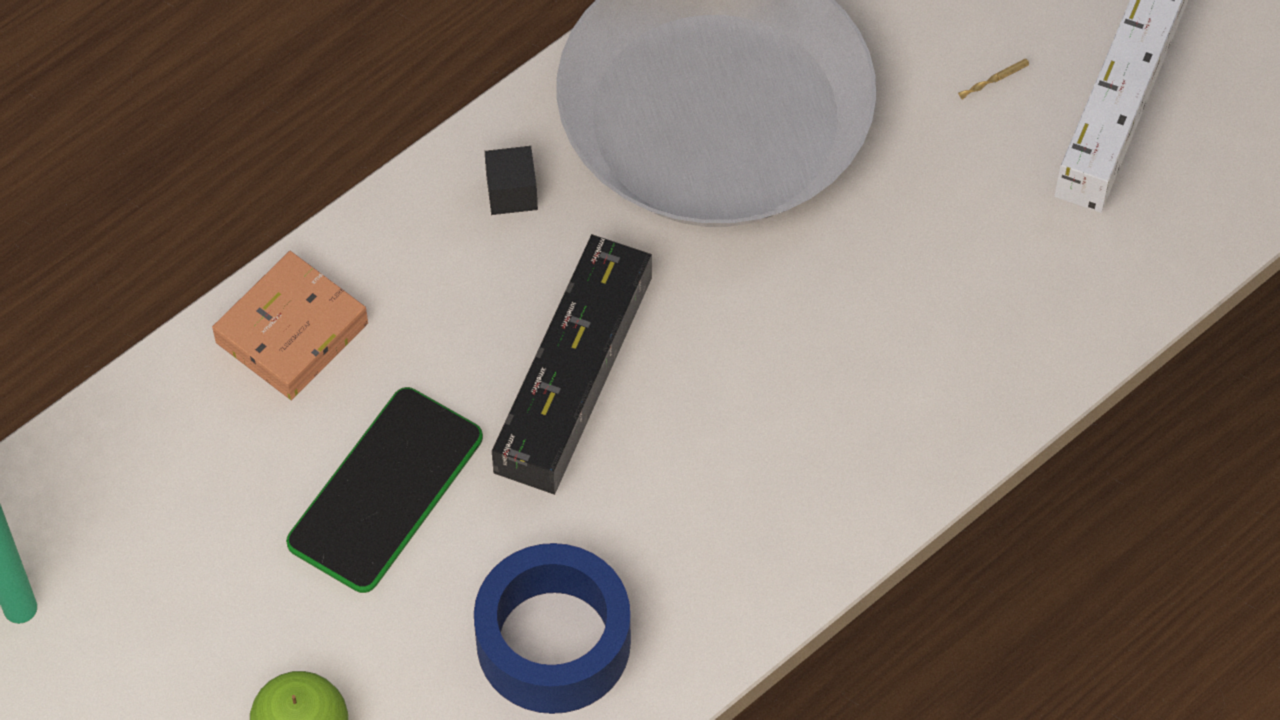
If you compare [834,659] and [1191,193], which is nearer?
[1191,193]

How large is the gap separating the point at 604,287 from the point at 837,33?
28.6 centimetres

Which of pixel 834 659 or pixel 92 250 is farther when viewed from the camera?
pixel 92 250

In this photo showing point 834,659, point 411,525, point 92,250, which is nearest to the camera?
point 411,525

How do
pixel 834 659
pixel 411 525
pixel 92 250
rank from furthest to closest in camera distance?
pixel 92 250 → pixel 834 659 → pixel 411 525

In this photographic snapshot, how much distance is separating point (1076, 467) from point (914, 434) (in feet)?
3.019

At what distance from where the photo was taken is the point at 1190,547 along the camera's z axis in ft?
10.977

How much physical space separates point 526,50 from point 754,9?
3.235 feet

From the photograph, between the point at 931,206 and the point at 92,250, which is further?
the point at 92,250

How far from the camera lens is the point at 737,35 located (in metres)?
2.660

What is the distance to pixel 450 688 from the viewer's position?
94.60 inches

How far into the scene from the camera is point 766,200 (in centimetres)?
258.9

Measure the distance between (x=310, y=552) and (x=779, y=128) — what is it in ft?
1.616

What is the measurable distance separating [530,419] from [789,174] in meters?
0.297

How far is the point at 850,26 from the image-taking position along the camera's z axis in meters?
2.616

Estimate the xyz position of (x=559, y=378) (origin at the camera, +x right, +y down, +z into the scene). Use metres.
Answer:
(-0.058, 0.013, 2.478)

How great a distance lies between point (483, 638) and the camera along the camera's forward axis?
2369 mm

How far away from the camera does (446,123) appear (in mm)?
2627

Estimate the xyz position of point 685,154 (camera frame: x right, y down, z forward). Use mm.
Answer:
(34, -155, 2609)

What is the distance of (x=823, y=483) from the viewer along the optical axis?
97.60 inches

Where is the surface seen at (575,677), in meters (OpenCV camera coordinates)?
(-0.044, 0.216, 2.354)

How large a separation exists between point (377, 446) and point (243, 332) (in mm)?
131

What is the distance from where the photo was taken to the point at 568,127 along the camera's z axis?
2.573 meters
